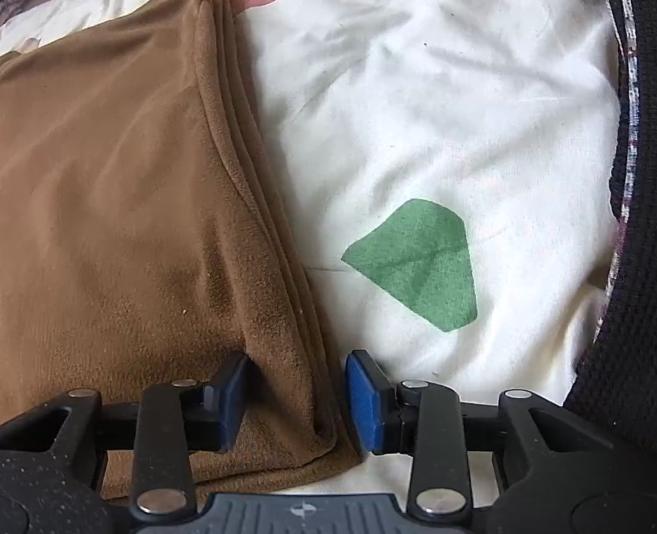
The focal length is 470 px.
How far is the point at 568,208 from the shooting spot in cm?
15.0

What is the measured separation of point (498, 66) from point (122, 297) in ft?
0.610

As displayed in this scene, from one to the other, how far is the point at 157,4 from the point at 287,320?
0.702 feet

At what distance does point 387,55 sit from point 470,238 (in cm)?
11.1

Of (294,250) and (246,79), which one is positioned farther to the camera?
(246,79)

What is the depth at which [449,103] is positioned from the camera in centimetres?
19.2

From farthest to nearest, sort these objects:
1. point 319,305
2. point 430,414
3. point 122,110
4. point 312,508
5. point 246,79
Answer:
point 246,79 → point 122,110 → point 319,305 → point 430,414 → point 312,508

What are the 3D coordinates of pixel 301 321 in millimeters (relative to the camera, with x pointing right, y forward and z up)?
(-8, 144, -16)

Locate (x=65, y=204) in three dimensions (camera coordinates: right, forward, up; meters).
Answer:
(-0.116, 0.187, 0.027)

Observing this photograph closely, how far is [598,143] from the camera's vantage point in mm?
154

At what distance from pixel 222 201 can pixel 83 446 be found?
0.104m

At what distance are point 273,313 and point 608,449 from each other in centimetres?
9.9

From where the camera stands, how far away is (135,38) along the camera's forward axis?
9.25 inches

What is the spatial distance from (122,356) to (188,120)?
9.8 centimetres

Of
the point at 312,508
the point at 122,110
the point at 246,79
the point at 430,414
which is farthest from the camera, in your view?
the point at 246,79

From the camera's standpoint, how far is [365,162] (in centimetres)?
19.3

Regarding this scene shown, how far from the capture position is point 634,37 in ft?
0.312

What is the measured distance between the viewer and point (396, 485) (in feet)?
0.404

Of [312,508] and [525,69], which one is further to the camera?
[525,69]

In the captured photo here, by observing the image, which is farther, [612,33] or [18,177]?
[18,177]

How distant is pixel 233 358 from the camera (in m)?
0.134

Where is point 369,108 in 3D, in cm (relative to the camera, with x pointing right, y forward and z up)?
(1.9, 20.5, 7.1)

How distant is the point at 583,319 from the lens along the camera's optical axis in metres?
0.134
